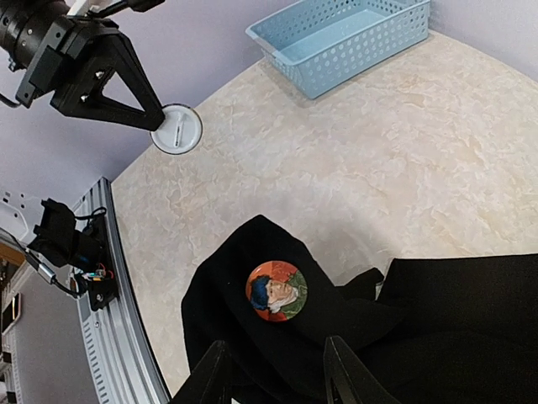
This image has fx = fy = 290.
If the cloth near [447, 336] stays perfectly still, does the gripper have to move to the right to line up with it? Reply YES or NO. YES
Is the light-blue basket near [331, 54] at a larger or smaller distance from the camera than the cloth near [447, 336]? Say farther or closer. Farther
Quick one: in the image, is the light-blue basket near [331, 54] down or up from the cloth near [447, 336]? Up
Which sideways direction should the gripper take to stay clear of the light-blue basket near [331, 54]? Left
